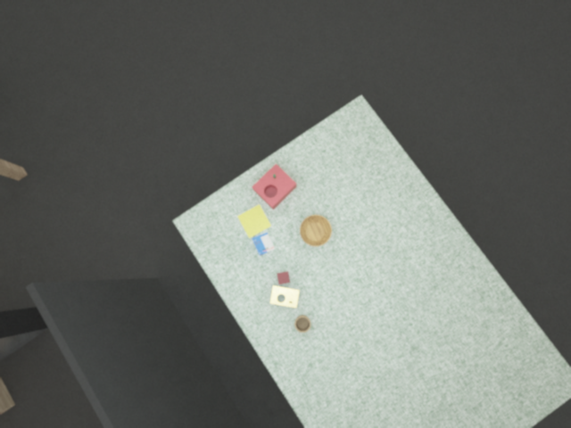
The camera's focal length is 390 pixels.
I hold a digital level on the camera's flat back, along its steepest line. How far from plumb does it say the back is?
~81 degrees.
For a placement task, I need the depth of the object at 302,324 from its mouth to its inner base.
~4.3 cm.
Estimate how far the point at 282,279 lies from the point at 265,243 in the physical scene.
~12.3 cm.
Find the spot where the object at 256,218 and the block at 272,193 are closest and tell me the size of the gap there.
~1.8 cm.
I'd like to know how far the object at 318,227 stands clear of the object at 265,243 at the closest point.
~9.3 cm.
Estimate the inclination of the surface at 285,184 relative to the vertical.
~89 degrees.
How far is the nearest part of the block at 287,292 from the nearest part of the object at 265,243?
~9.9 cm.
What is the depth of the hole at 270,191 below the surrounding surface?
~3.8 cm.
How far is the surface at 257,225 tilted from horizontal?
~0 degrees.
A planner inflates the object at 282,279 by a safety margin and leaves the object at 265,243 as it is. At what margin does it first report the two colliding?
~7.0 cm.
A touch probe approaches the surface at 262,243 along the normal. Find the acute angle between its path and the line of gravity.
~25 degrees.
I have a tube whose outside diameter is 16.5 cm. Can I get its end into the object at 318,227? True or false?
False.
